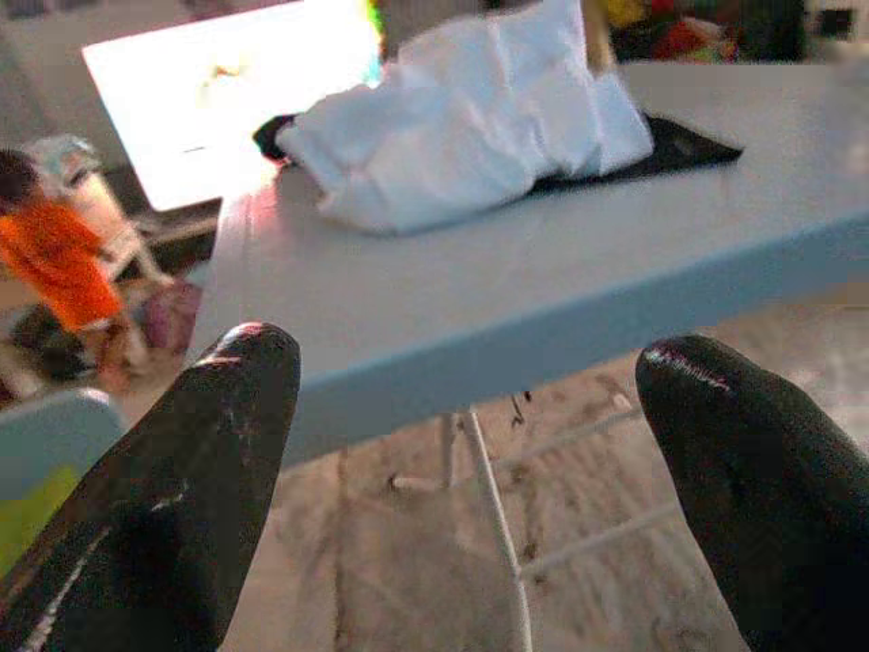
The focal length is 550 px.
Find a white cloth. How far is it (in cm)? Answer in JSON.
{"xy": [490, 105], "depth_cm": 35.3}
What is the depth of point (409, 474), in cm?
120.0
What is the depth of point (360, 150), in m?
0.36
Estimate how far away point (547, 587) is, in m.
0.91
